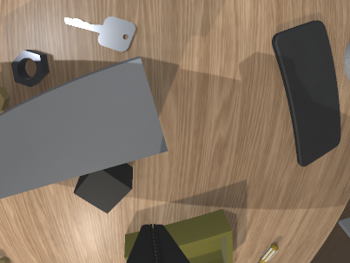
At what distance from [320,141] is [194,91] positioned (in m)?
0.154

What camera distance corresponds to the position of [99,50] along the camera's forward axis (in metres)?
0.149

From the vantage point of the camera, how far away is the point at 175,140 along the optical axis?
18.6 centimetres

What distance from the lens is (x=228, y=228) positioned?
0.646 ft

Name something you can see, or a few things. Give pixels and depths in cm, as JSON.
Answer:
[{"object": "tray", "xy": [203, 253], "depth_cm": 24.5}, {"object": "phone", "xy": [309, 89], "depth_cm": 18.0}, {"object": "nut", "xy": [21, 68], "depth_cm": 13.4}, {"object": "block", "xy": [70, 131], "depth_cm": 10.9}, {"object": "screwdriver", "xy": [266, 257], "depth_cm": 26.4}, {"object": "key", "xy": [109, 31], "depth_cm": 14.3}]

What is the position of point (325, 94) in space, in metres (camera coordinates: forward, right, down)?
(0.185, 0.153, -0.042)

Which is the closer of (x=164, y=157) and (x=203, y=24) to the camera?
(x=203, y=24)

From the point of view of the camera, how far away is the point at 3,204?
0.179 metres

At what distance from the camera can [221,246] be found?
0.806 feet

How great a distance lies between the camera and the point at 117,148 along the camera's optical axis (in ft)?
0.385

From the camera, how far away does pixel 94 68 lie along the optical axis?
0.503 feet

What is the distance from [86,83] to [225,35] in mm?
115

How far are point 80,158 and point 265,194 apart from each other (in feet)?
0.661

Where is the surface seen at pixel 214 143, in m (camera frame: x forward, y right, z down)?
(0.193, 0.036, 0.011)

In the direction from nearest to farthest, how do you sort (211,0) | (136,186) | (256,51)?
(211,0)
(256,51)
(136,186)

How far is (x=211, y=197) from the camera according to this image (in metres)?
0.215

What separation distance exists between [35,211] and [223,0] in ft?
0.883
